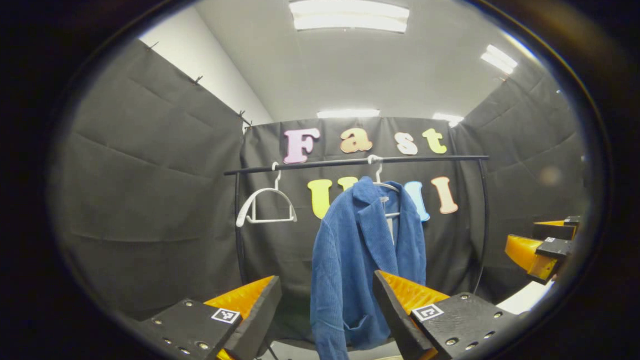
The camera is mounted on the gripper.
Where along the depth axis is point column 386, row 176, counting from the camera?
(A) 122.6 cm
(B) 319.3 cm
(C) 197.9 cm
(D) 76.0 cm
(A) 122.6 cm

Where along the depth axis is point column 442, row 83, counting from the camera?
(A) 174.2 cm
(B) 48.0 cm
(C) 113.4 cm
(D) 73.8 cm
(A) 174.2 cm

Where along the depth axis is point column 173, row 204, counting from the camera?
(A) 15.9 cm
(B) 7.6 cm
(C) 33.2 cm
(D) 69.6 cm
(D) 69.6 cm

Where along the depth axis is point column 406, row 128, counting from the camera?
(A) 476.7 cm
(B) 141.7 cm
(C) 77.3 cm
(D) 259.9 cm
(B) 141.7 cm

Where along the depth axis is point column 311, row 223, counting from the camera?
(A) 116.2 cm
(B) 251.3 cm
(A) 116.2 cm

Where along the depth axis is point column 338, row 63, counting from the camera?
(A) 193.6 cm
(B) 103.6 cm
(A) 193.6 cm

